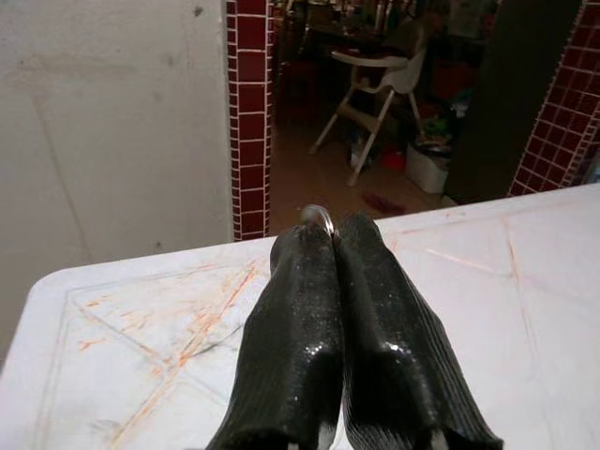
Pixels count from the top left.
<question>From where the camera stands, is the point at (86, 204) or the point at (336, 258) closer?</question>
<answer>Looking at the point at (86, 204) and the point at (336, 258), what sits nearer the lens is the point at (336, 258).</answer>
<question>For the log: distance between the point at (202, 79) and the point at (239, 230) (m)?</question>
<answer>Going straight from the point at (202, 79) to the point at (239, 230) covers 0.286 m.</answer>
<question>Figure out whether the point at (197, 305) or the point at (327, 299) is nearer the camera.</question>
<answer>Of the point at (327, 299) and the point at (197, 305), nearest the camera position is the point at (327, 299).</answer>
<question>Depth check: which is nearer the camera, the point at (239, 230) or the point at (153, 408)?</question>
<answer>The point at (239, 230) and the point at (153, 408) differ in depth, and the closer of them is the point at (153, 408).</answer>
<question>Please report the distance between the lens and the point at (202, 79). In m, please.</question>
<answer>The distance between the lens and the point at (202, 79) is 0.619 m.</answer>
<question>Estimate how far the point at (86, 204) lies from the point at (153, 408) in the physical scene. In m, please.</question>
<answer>distance from the point at (153, 408) to the point at (86, 204) is roughly 0.568 m</answer>
